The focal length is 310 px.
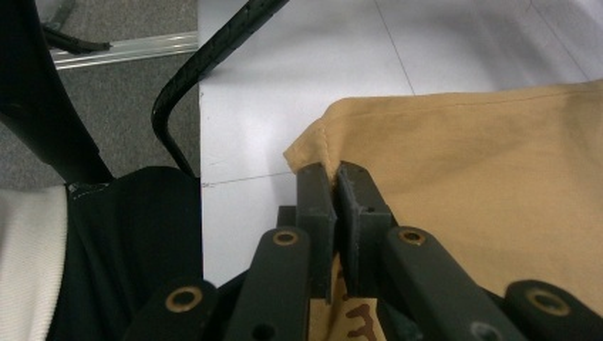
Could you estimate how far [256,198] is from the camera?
0.13 meters

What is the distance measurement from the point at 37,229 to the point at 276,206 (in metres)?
0.19

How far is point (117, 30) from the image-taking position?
1069mm

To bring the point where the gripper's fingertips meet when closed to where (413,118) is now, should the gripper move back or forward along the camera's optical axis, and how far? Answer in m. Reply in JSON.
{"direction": "forward", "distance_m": 0.022}

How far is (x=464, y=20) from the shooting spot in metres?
0.18

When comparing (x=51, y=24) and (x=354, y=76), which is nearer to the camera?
(x=354, y=76)

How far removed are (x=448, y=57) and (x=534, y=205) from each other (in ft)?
0.30

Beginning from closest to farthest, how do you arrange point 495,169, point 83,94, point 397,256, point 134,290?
point 397,256 → point 495,169 → point 134,290 → point 83,94

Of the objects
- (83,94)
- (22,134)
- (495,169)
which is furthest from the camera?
(83,94)

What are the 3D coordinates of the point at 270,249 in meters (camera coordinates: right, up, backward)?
(-0.006, -0.017, -0.066)

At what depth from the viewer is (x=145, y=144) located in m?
0.89

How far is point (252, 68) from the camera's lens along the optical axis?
16.3 centimetres

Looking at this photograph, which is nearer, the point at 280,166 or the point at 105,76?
the point at 280,166

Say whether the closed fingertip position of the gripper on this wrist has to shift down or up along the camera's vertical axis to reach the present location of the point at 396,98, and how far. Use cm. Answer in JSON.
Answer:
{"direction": "up", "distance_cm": 3.9}

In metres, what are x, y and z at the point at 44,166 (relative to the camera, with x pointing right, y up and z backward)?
(-0.728, 0.009, -0.871)

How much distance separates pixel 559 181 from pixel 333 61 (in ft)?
0.37

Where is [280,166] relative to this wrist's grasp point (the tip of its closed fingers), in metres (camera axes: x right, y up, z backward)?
(-0.018, 0.008, -0.026)

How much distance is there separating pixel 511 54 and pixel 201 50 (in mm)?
166

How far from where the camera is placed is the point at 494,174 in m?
0.12

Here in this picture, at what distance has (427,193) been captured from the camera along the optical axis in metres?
0.12

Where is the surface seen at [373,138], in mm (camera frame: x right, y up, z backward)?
(30, 13, -128)

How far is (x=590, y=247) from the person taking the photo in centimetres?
10.0

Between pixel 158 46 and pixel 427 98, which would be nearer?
pixel 427 98

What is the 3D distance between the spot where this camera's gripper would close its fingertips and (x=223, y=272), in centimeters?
5.1

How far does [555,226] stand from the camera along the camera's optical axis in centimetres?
10.6

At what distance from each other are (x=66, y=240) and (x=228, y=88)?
156 mm
